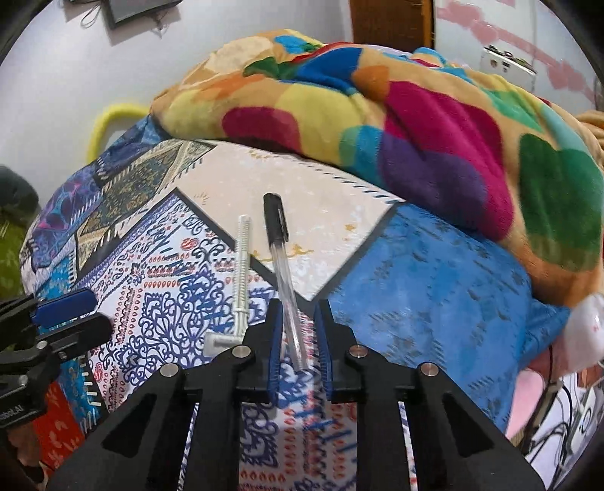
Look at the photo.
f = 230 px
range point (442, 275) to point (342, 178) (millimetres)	112
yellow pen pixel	no yellow pen in this image
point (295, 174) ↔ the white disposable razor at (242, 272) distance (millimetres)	102
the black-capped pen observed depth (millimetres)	143
